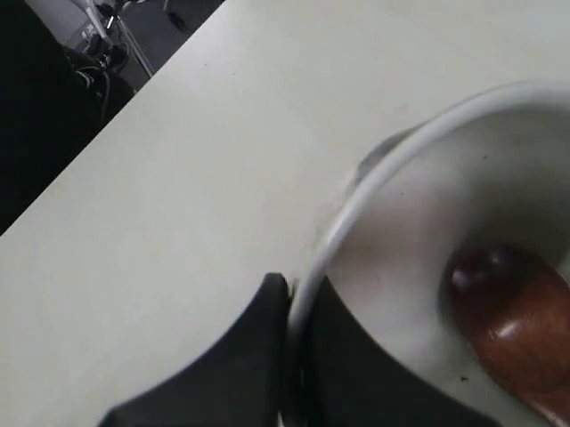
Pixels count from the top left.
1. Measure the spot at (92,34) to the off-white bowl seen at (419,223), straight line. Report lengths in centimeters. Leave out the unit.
307.0
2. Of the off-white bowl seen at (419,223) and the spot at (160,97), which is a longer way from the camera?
spot at (160,97)
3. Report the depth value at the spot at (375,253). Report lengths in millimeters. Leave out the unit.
154
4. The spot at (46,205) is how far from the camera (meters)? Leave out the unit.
0.528
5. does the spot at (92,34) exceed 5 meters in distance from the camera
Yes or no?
No
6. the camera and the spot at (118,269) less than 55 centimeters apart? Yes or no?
Yes
